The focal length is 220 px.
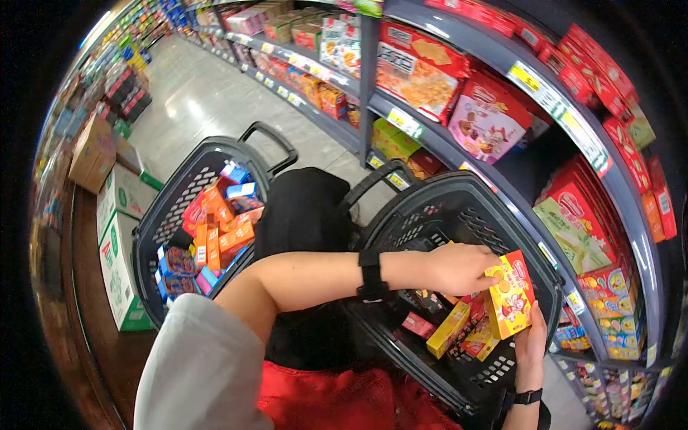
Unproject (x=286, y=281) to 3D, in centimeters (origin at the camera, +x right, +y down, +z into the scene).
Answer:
(-8.5, 5.6, 22.6)

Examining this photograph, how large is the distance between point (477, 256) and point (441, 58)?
350 millimetres

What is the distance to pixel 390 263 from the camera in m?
0.237

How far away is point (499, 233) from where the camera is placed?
437mm

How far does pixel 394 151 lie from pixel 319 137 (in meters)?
0.406

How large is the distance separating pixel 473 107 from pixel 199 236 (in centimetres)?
69.4

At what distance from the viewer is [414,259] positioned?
24.1cm

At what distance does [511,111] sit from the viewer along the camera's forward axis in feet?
0.985

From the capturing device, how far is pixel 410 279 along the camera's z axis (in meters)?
0.234

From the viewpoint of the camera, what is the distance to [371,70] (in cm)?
40.1

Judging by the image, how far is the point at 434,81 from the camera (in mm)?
361

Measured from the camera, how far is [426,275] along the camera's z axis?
0.776 feet

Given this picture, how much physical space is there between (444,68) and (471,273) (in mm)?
368

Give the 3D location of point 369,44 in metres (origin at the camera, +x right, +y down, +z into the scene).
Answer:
(0.011, -0.384, 0.335)

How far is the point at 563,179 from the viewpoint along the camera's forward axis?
0.346 m

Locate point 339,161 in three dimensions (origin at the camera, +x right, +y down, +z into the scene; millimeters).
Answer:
(-99, -279, 858)

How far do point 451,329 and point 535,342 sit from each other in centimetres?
23.5

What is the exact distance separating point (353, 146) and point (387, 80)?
1.160ft
